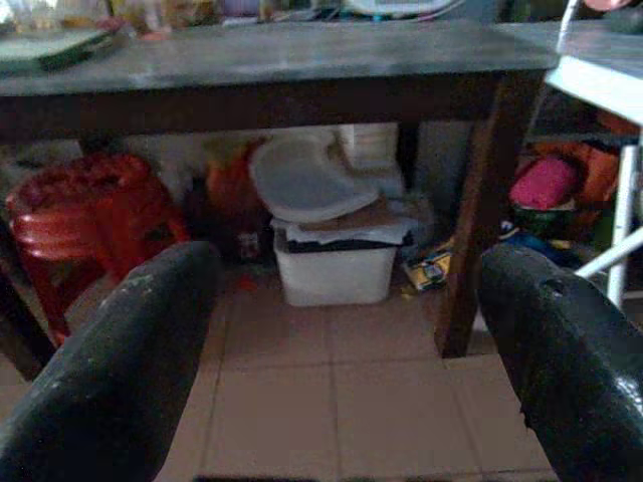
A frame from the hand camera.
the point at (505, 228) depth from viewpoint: 1031 millimeters
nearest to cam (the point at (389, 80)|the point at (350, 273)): The point at (389, 80)
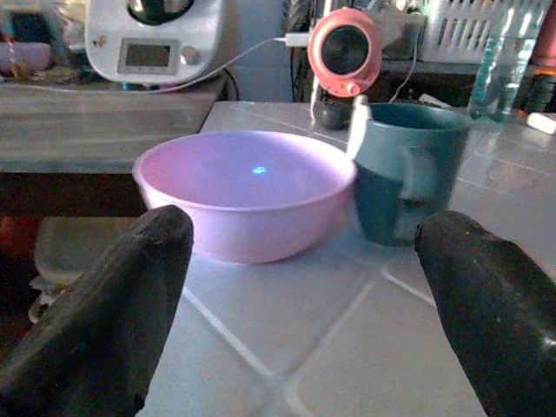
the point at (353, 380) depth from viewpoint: 163 millimeters
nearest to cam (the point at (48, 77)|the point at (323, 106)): The point at (323, 106)
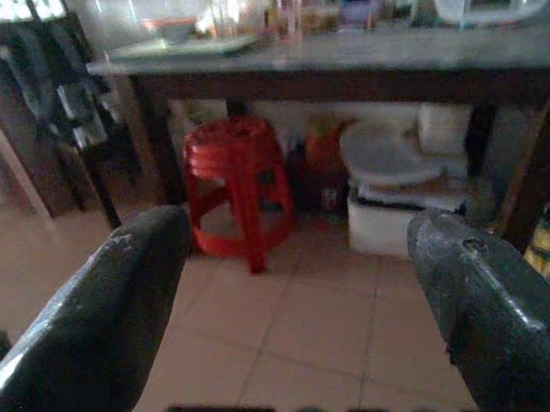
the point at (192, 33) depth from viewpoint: 976 millimeters
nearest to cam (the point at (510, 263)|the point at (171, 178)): The point at (510, 263)
